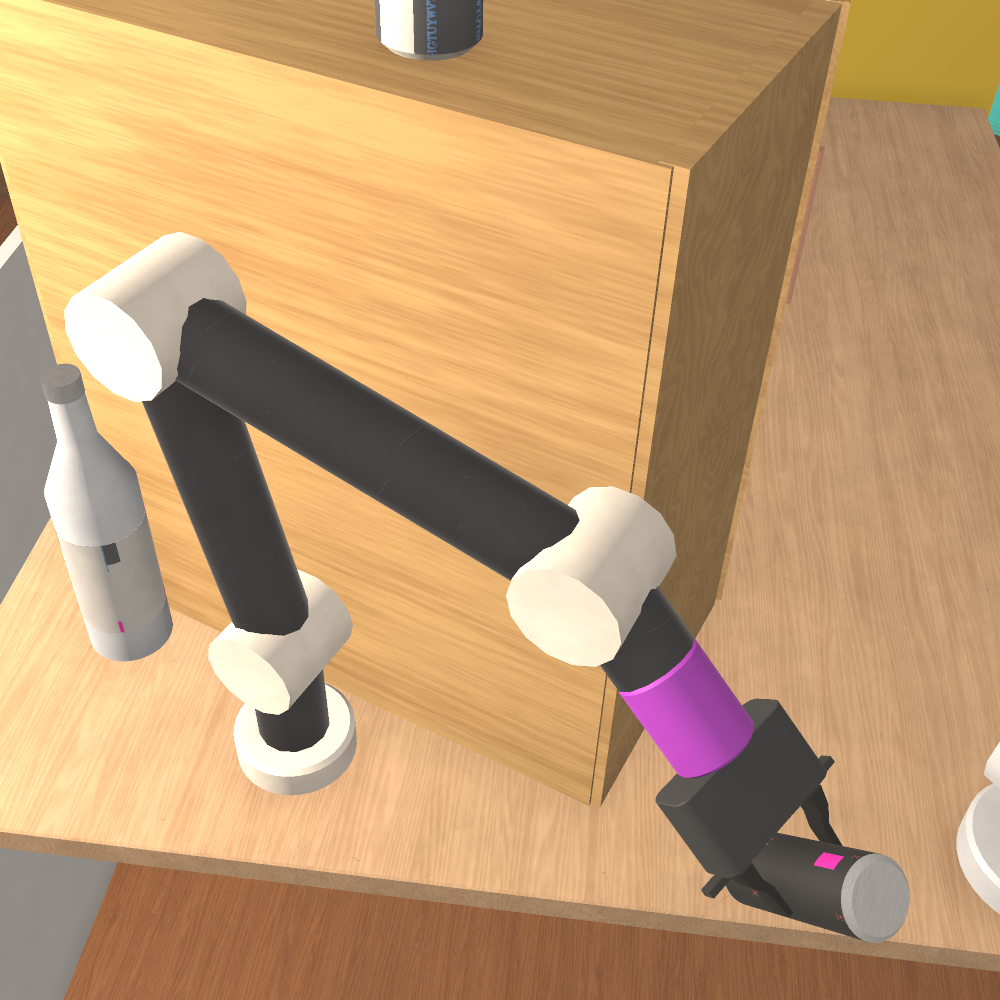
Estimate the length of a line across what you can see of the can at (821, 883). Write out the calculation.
Real size ~ 5.2 cm
Edges: (809, 923), (833, 844)
Size in pixels = sqrt((833 - 809)**2 + (923 - 844)**2) = 83 px
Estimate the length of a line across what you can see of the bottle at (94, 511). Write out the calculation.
Real size ~ 7.4 cm
Edges: (53, 522), (142, 500)
Size in pixels = sqrt((142 - 53)**2 + (522 - 500)**2) = 92 px
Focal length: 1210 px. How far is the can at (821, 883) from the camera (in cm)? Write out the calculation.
Depth = focal length * real size / size in pixels = 1210 * 5.2 / 83 = 75.8 cm
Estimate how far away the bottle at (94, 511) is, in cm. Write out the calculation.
Depth = focal length * real size / size in pixels = 1210 * 7.4 / 92 = 97.3 cm
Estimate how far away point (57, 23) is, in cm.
76.9
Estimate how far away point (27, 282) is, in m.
1.439
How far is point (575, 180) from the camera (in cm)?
65.1
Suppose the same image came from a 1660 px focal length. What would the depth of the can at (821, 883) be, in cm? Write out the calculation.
Depth = focal length * real size / size in pixels = 1660 * 5.2 / 83 = 104.0 cm
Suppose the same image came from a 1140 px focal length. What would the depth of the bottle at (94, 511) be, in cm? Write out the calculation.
Depth = focal length * real size / size in pixels = 1140 * 7.4 / 92 = 91.7 cm
